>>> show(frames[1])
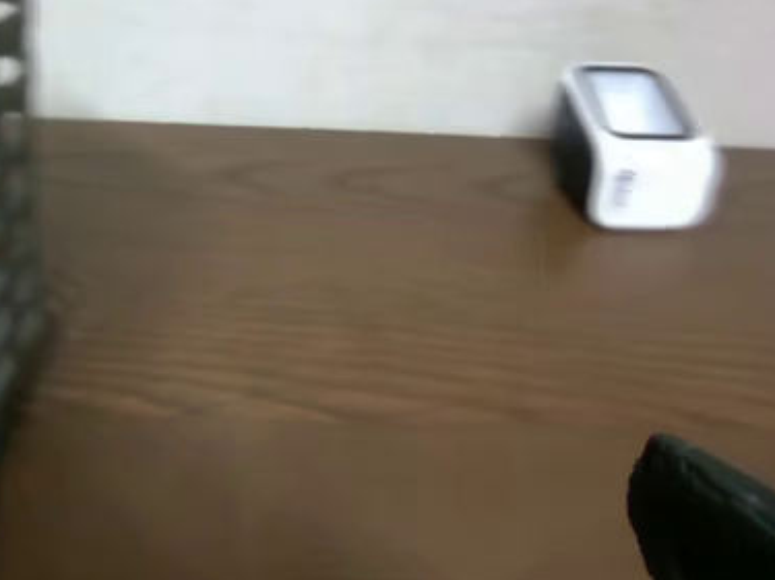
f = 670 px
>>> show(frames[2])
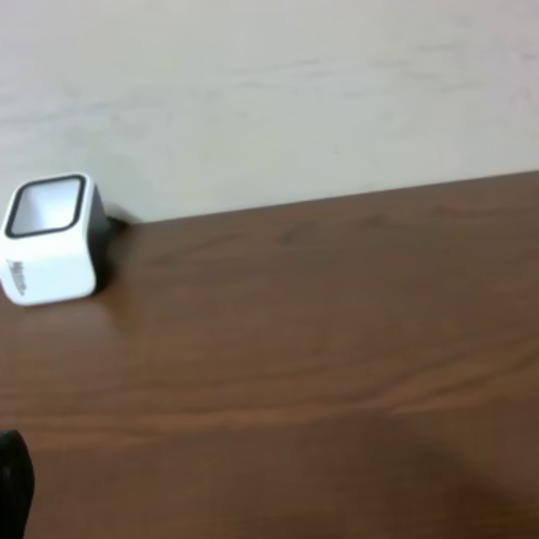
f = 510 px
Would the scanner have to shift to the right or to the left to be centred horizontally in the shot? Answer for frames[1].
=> left
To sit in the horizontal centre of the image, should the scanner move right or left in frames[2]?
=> right
